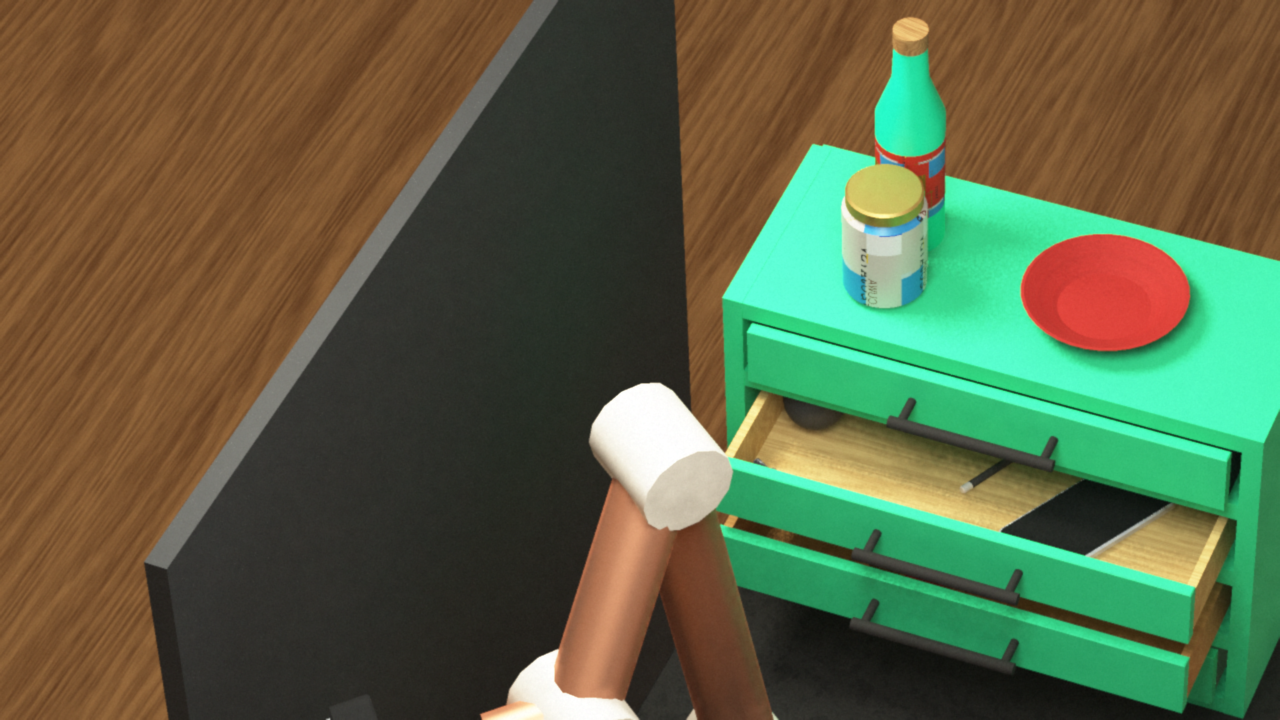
From the plate at (x=1105, y=292) to the jar at (x=884, y=236) it is 0.21 m.
The bottle at (x=914, y=121) has a depth from the camera of 4.15 m.
Between the plate at (x=1105, y=292) and point (x=1201, y=12), the greater distance from the camera belongs to point (x=1201, y=12).
As far as I can tell, point (x=474, y=329) is 4.29 m from the camera.
